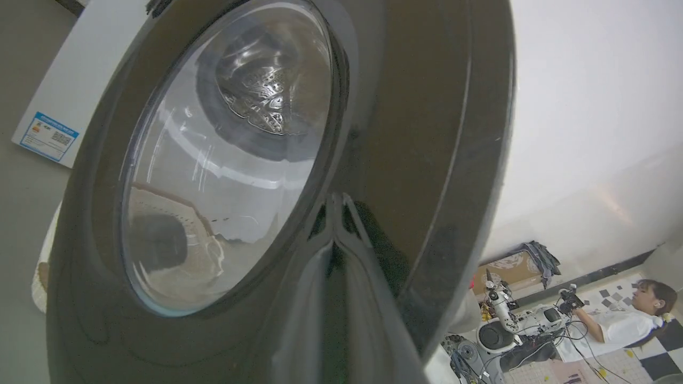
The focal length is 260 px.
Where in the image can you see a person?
(629, 320)

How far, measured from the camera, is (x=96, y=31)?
0.36m

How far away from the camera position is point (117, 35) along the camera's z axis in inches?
14.57

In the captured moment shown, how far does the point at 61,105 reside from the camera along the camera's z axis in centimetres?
44.3

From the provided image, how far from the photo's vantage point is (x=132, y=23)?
36.1cm

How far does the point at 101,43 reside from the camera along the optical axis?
14.79 inches

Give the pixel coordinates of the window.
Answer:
[224,160]

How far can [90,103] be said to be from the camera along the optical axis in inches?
17.60

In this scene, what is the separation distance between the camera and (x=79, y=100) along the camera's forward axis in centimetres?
43.9

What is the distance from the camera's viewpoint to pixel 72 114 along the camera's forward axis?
1.501 feet
